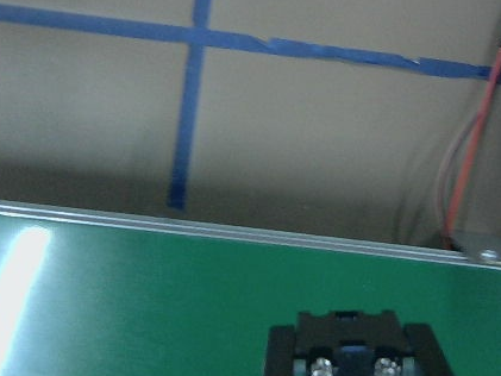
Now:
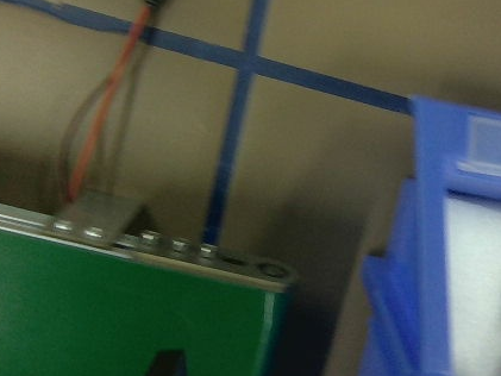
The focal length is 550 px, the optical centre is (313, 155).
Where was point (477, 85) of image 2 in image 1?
out of view
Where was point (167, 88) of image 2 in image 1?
out of view
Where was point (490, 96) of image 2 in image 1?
out of view
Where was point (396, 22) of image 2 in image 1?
out of view
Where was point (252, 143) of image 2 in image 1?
out of view
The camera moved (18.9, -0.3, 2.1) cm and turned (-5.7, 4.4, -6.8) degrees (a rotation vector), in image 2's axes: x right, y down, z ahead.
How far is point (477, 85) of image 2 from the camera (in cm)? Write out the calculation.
In image 1: out of view, so can't triangulate
Estimated depth: about 33.9 cm
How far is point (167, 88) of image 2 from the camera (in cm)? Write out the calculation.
In image 1: out of view, so can't triangulate
Estimated depth: about 32.9 cm
